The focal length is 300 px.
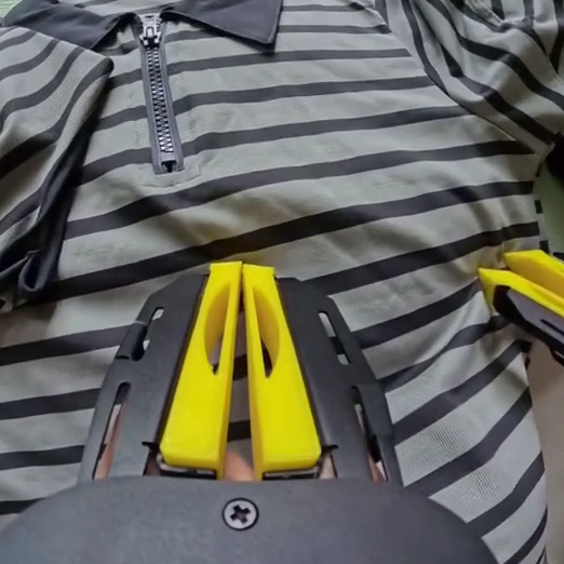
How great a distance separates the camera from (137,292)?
16.5 cm

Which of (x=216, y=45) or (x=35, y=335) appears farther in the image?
(x=216, y=45)

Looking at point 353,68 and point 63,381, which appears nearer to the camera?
point 63,381

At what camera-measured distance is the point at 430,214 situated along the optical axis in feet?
0.622

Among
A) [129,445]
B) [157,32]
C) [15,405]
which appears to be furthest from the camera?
[157,32]

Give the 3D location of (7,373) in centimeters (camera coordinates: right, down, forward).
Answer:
(-18.7, 6.3, 14.7)

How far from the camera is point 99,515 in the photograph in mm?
40

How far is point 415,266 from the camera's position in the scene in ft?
0.603

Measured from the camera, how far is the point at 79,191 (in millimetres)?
166

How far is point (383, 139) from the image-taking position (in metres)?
0.198

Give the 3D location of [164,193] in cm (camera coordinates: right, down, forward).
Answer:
(-7.1, -5.4, 17.1)

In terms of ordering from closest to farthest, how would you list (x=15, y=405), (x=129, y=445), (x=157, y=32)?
1. (x=129, y=445)
2. (x=15, y=405)
3. (x=157, y=32)

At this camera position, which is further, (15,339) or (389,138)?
(389,138)

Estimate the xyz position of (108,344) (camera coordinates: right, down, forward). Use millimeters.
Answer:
(-102, 37, 159)

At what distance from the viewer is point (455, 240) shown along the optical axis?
0.190 m

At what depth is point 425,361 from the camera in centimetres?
18.7

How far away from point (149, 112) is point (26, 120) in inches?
3.70

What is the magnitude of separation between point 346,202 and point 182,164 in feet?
0.348

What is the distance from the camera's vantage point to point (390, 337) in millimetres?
181

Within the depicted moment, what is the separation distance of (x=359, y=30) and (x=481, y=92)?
122mm

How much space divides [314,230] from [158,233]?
0.308 ft

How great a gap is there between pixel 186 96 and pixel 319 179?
0.112 m

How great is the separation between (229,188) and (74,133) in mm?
120
